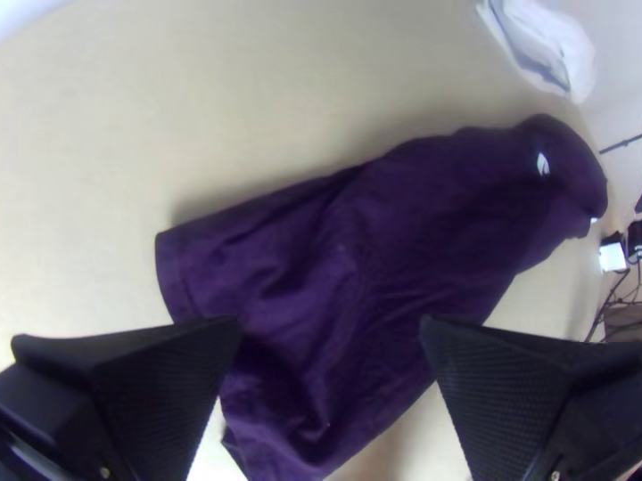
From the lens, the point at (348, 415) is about 20.0 cm away.
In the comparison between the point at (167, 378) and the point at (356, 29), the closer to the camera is the point at (167, 378).
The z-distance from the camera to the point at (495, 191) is 27.5 cm.
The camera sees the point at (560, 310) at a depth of 34.8 cm.
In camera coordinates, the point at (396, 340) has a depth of 22.4 cm.
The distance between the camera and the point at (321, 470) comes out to 17.8 cm.
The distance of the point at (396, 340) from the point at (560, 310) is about 32.3 cm.
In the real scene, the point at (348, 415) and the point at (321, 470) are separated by 4.9 cm, point to point.
